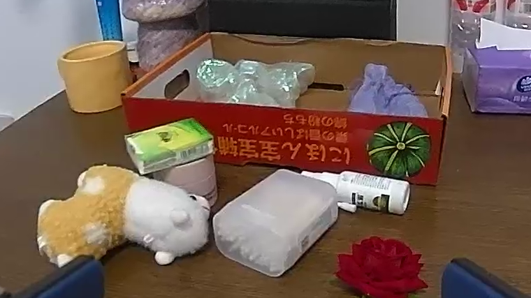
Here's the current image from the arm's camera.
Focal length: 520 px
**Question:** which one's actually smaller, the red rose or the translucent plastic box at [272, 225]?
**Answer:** red rose

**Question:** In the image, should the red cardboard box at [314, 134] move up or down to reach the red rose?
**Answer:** down

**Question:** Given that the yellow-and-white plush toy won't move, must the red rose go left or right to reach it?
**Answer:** left

